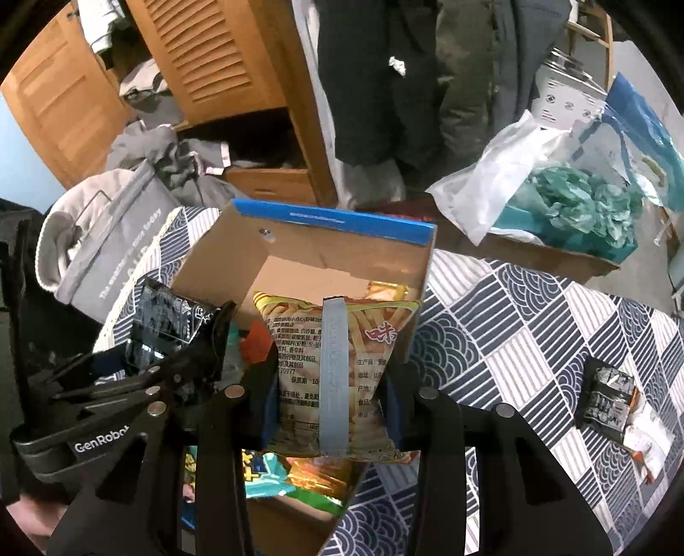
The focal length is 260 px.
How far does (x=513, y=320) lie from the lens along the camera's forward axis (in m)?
0.24

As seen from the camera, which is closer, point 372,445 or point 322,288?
point 372,445

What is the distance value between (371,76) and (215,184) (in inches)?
26.09

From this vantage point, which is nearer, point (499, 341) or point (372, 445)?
point (372, 445)

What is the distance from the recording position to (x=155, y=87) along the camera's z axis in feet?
1.89

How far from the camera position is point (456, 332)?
0.819 feet

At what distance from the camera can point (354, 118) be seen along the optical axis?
413mm

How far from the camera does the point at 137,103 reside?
639 mm

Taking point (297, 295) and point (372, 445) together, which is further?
point (297, 295)

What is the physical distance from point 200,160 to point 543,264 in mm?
1024

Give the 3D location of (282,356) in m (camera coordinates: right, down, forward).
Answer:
(-0.019, 0.031, 0.098)

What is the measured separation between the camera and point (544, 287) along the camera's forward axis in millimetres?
241

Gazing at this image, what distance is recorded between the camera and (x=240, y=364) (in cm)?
21.5

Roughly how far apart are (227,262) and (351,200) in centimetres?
47.3

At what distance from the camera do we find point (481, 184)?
347 millimetres

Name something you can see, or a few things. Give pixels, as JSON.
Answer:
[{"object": "small black packet", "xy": [606, 397]}, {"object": "white packet", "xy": [645, 440]}]

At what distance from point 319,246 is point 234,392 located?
9.11 inches

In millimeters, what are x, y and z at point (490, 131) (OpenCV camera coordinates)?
(266, -243, 333)
